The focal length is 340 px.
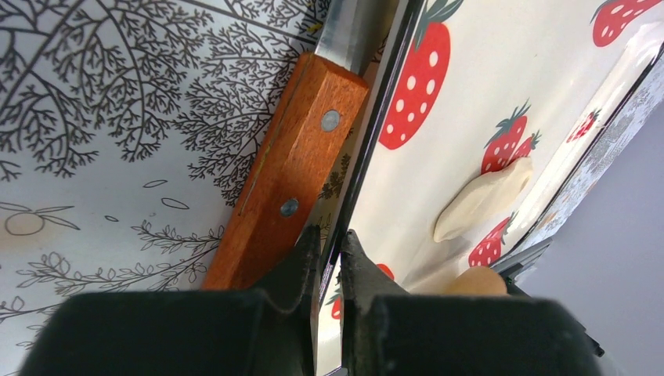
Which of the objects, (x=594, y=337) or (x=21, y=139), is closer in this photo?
(x=21, y=139)

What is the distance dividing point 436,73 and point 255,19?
0.08m

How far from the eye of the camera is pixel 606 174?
26.76 inches

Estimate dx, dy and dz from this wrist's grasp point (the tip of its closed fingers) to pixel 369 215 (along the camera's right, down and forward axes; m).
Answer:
(0.020, -0.007, 0.019)

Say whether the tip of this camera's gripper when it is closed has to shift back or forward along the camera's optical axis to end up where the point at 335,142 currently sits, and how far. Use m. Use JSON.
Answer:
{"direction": "back", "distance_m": 0.043}

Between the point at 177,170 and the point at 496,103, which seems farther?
the point at 496,103

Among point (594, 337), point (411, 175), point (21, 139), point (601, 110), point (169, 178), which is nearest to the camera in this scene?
point (21, 139)

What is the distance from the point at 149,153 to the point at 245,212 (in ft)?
0.11

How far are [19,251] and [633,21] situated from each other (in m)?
0.37

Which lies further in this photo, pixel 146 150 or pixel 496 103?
pixel 496 103

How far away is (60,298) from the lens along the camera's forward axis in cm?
9.3

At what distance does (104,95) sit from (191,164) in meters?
0.03

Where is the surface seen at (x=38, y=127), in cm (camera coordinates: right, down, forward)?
(-6.1, -1.3, 6.9)

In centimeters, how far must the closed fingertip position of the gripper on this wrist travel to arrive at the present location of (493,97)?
11.5

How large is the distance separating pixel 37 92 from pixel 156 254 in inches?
2.20

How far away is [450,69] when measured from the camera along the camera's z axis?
0.14 meters

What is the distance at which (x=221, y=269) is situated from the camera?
116 millimetres

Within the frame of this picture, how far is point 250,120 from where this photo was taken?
9.9 cm

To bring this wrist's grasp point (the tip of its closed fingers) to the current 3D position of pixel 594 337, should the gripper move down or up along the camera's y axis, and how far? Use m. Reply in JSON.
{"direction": "down", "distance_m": 0.293}

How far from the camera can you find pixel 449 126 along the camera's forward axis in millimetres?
167

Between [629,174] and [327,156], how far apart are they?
2.628 feet

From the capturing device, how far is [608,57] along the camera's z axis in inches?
10.28

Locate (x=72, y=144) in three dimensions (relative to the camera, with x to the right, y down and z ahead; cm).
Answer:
(-5.8, -1.0, 7.4)

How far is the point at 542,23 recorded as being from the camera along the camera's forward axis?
168 mm

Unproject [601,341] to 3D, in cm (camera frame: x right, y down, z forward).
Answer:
(56.6, 31.6, 70.2)

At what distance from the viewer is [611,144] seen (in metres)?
0.53

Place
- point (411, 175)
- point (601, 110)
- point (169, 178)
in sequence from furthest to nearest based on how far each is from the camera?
1. point (601, 110)
2. point (411, 175)
3. point (169, 178)
